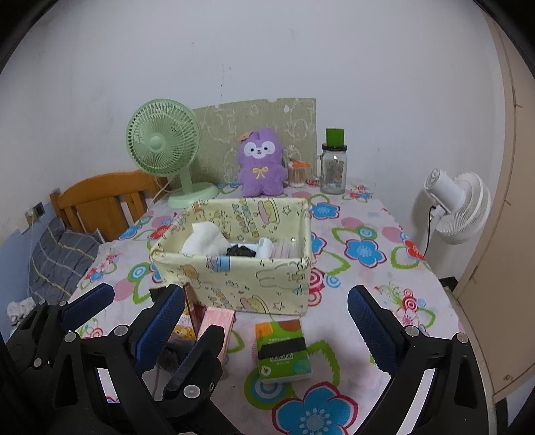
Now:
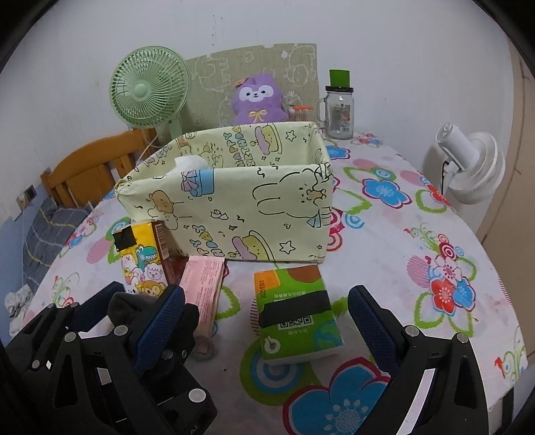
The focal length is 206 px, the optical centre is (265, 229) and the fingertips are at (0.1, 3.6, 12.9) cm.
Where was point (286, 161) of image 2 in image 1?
[282, 230]
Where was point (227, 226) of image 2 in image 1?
[237, 291]
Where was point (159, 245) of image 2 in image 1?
[188, 301]
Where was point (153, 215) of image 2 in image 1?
[181, 278]
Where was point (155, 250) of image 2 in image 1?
[184, 304]
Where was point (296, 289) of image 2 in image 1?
[283, 336]
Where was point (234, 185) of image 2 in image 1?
[243, 269]
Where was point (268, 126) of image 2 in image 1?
[268, 201]
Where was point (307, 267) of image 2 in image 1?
[292, 321]
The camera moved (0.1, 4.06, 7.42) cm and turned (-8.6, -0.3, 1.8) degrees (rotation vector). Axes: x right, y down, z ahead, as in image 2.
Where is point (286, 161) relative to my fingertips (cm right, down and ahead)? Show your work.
In image 1: (282, 230)
Lens distortion: too large to triangulate
Depth by eye ~ 26.9 cm
Right of the camera ~ 2.8 cm
Down from the camera ~ -9.2 cm
Offset = (right, down, depth) - fingertips = (2.8, -9.2, 26.9) - (0.1, 3.6, 12.9) = (2.7, -12.8, 14.0) cm
Would the fingertips close on that exact spot? no
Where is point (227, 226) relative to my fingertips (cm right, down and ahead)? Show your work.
In image 1: (237, 291)
Lens distortion: too large to triangulate
Depth by eye ~ 16.8 cm
Right of the camera = (x - centre x) * depth / focal length = (227 - 265) * 16.8 / 206 = -3.1 cm
Down from the camera = (y - centre y) * depth / focal length = (226 - 229) * 16.8 / 206 = -0.2 cm
Offset = (right, down, depth) - fingertips = (-3.1, -0.2, 16.8) - (0.1, 3.6, 12.9) = (-3.2, -3.8, 3.9) cm
Would the fingertips close on that exact spot? no
